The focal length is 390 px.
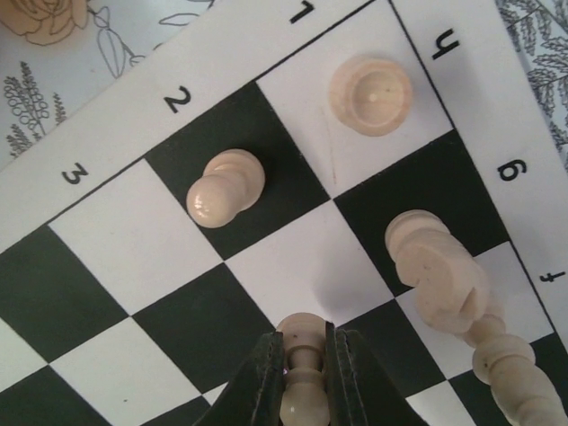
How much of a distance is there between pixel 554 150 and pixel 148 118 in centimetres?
10.7

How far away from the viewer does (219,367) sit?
12.9 centimetres

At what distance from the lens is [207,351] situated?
12.7 cm

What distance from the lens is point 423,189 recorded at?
0.340 feet

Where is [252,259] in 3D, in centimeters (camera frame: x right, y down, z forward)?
(-0.9, 1.4, 11.5)

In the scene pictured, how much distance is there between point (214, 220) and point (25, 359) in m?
0.100

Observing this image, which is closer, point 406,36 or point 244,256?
point 406,36

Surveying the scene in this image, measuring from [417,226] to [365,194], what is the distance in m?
0.016

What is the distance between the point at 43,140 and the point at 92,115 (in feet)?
0.052

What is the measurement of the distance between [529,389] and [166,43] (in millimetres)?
115

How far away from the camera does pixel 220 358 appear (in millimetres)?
127

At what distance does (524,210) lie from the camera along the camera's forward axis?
103 millimetres

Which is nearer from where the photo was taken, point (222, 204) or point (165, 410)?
point (222, 204)

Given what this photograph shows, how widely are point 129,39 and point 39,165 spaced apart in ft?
0.142

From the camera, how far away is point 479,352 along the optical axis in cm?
9.3

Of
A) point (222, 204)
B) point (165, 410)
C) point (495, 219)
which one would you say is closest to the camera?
point (222, 204)

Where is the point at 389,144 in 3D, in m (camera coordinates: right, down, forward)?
(0.028, -0.018, 0.100)

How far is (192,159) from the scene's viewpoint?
0.106 m

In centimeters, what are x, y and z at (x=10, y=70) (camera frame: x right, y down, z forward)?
(-7.1, -3.7, 10.3)

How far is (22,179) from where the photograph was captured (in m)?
0.111

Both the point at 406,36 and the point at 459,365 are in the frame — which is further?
the point at 459,365

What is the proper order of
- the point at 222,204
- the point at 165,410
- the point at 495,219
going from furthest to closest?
the point at 165,410 → the point at 495,219 → the point at 222,204

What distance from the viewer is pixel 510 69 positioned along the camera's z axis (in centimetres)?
9.2
